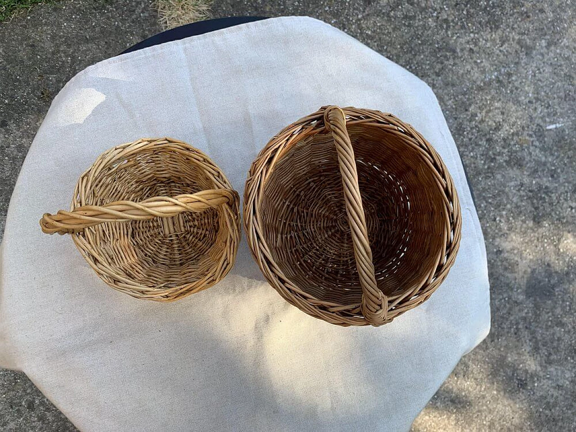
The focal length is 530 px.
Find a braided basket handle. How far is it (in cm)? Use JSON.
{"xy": [357, 218], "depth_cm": 57.9}
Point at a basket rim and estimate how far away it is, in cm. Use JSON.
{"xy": [263, 250], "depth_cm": 61.5}
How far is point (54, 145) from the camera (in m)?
0.771
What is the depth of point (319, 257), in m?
0.809
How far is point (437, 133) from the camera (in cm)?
82.2
